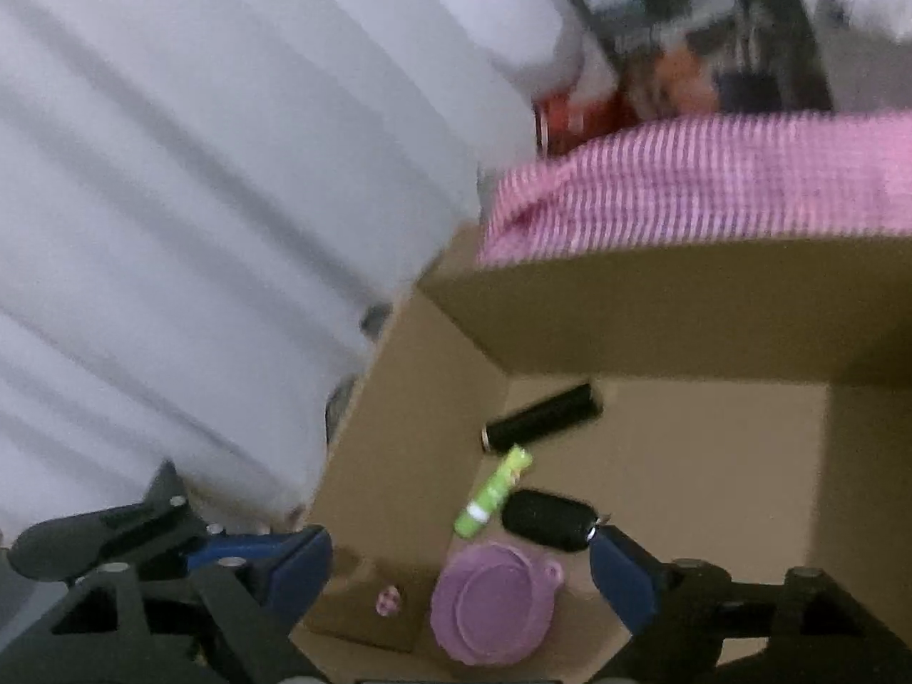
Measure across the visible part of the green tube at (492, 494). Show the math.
Actual size ≈ 7.0 cm
Edges: (460, 536), (526, 451)
Size in pixels = √((526 - 460)² + (536 - 451)²) = 108 px
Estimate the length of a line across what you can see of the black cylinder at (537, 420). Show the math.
Actual size ≈ 8.1 cm
Edges: (482, 442), (596, 397)
Size in pixels = √((596 - 482)² + (442 - 397)²) = 123 px
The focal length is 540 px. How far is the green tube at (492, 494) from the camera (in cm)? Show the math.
Depth = focal length · actual size / size in pixels = 540 · 7.0 / 108 = 35.0 cm
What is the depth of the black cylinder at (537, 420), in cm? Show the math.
Depth = focal length · actual size / size in pixels = 540 · 8.1 / 123 = 35.6 cm
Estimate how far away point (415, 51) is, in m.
1.194
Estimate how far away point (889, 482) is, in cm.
20.5
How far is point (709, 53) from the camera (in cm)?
79.2
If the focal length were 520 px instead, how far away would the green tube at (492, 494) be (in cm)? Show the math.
Depth = focal length · actual size / size in pixels = 520 · 7.0 / 108 = 33.7 cm
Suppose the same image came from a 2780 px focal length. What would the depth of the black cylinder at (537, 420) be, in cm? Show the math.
Depth = focal length · actual size / size in pixels = 2780 · 8.1 / 123 = 183.1 cm
